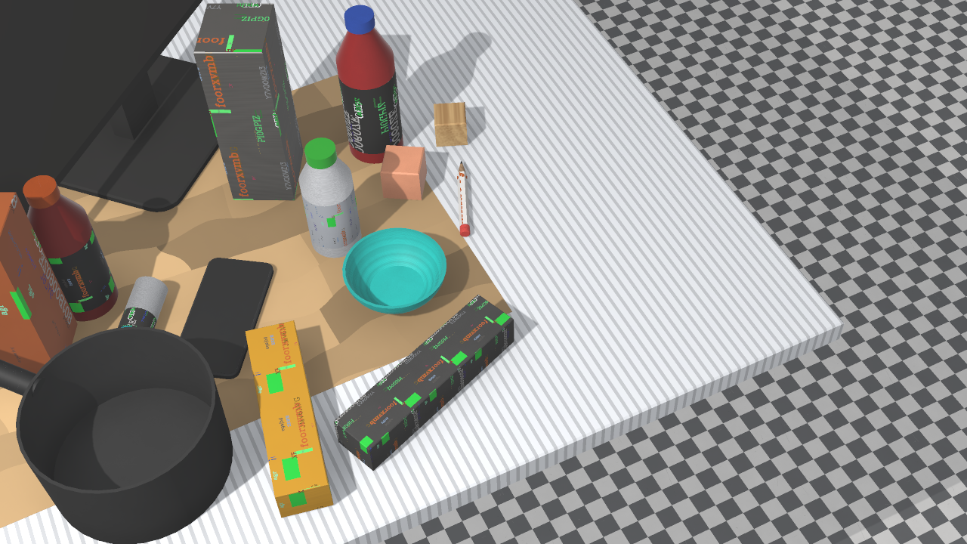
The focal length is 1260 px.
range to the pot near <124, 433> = 118 centimeters
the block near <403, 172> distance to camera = 132 centimeters
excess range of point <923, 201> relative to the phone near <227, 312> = 128 centimeters
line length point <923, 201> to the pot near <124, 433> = 185 centimeters
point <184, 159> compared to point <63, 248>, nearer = point <63, 248>
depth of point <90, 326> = 126 centimeters
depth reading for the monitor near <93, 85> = 129 centimeters
